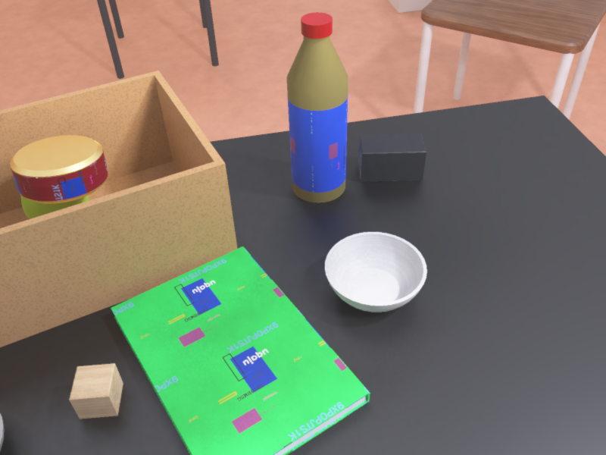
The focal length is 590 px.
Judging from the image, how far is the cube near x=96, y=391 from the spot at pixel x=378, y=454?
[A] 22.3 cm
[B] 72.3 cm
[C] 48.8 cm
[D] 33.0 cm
A

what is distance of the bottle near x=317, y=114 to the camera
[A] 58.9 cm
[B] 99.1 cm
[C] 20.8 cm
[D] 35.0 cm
A

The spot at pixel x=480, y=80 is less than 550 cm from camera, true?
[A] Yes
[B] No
A

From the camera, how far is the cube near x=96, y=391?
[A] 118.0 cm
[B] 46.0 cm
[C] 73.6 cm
B

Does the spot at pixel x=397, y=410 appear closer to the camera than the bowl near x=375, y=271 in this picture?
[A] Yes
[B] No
A

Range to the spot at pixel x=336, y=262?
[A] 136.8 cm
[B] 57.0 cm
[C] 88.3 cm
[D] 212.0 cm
B

